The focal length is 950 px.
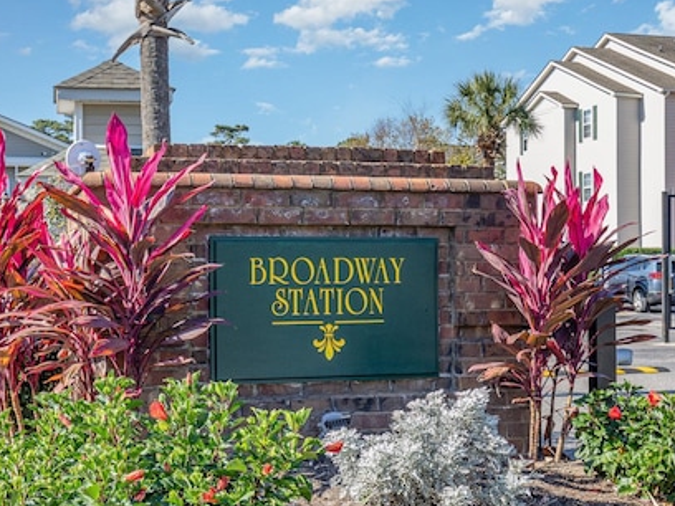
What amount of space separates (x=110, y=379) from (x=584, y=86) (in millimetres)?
32939

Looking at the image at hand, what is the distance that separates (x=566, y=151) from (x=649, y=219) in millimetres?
3967

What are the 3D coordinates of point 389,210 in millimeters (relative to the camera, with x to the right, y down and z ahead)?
(324, -261, 5859)

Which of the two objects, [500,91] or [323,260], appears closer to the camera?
[323,260]

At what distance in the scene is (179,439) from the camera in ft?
10.7

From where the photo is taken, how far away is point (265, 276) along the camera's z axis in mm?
5678

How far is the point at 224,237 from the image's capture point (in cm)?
564

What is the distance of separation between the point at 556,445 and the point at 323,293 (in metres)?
1.89

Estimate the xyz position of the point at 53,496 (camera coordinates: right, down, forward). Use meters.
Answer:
(-0.86, 0.74, 2.89)

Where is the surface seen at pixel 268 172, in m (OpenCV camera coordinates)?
(-0.43, -0.50, 5.92)

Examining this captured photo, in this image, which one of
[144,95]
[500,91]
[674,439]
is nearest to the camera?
[674,439]

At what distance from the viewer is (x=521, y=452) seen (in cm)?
605

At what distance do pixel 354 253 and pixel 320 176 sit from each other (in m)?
0.54

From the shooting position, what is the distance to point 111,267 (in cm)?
494

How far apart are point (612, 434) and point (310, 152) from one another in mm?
2590

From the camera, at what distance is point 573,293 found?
5.46m

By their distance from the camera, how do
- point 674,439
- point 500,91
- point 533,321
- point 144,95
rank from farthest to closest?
point 500,91 → point 144,95 → point 533,321 → point 674,439

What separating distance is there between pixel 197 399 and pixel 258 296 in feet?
7.22

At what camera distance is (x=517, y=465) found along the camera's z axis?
456 cm

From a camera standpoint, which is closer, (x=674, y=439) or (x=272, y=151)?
(x=674, y=439)

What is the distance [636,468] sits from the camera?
4.69 metres

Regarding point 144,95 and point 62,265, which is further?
point 144,95

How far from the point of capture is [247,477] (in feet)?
10.1
